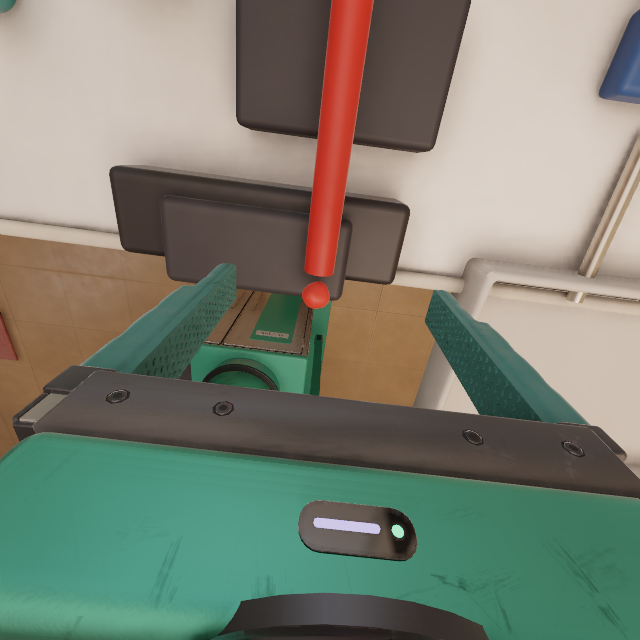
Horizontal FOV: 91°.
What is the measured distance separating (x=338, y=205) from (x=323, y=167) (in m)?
0.033

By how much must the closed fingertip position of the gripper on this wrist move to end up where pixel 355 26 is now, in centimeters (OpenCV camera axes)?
(1.6, -18.9, 1.1)

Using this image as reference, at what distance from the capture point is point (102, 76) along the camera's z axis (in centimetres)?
33.0

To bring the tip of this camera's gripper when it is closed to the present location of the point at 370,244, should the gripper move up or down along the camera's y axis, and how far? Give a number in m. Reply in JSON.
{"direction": "up", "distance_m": 0.065}

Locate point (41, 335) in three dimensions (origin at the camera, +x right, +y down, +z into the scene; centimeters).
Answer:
(-144.7, 8.1, 161.4)

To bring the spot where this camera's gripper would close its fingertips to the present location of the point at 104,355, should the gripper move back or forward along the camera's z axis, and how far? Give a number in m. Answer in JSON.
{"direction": "back", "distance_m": 0.107}

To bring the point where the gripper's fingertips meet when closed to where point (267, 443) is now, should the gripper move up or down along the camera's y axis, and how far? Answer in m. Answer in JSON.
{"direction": "down", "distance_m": 0.043}

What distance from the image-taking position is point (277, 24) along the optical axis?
10.56 inches

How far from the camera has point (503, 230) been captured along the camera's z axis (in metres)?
0.387

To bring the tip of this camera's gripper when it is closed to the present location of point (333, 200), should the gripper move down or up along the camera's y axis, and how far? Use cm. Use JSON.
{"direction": "up", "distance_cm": 8.7}

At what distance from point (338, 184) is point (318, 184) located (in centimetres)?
1.7

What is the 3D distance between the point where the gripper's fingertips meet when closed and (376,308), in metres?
1.298

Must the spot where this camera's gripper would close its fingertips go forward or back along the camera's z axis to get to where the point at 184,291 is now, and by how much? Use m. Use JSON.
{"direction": "back", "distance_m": 0.055}

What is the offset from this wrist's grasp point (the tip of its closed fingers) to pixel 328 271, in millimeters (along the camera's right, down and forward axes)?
(-1, -30, 95)

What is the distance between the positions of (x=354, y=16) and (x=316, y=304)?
21.6 cm

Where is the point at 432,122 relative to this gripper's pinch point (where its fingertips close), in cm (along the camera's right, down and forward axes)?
(9.8, -17.1, 8.9)

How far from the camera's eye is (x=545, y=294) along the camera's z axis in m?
0.407

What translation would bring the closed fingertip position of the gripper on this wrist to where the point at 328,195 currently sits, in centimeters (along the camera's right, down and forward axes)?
(-0.1, -9.0, 6.1)

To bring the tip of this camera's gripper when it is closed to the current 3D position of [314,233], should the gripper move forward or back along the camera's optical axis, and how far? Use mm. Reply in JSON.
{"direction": "forward", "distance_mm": 79}

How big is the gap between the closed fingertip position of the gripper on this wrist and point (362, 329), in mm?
1341
